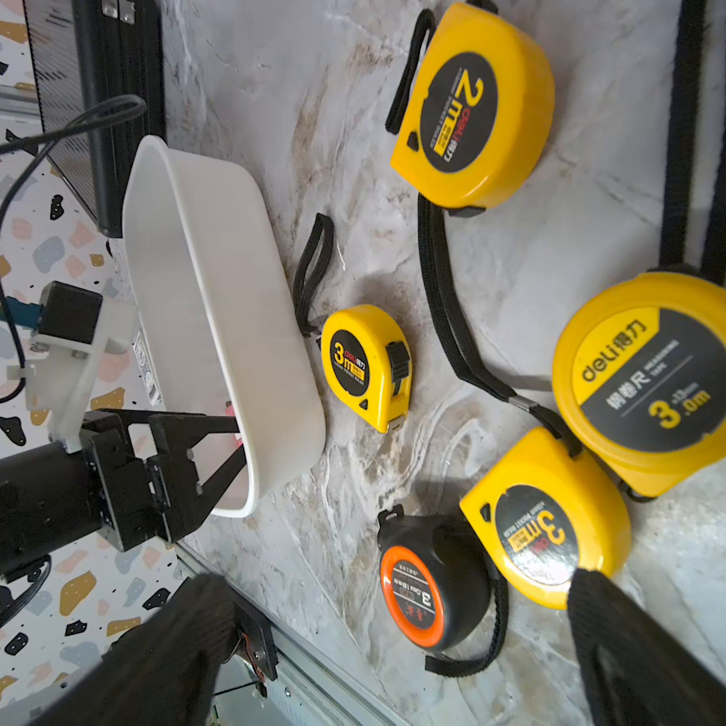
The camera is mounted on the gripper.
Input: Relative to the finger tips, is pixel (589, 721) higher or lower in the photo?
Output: In the photo, pixel (589, 721) appears lower than the finger tips.
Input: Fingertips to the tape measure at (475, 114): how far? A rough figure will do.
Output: Something like 5 inches.
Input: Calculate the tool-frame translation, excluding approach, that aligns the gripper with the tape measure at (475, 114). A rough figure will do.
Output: Move 1 inch right and 4 inches up.
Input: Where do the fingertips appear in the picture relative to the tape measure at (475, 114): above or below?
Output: In the picture, the fingertips are below the tape measure at (475, 114).
